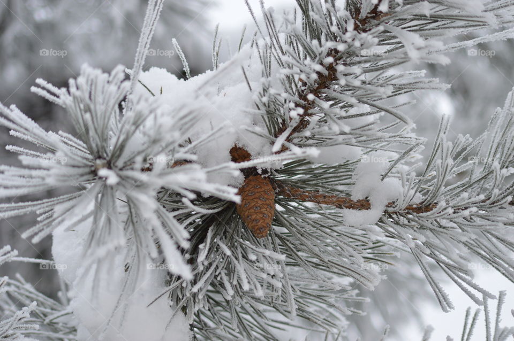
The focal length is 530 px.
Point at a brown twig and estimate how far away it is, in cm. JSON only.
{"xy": [340, 200], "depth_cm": 38.3}
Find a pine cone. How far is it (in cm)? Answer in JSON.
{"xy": [257, 204], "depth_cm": 35.5}
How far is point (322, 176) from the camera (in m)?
0.41
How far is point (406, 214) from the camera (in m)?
0.38
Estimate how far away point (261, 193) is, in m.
0.36
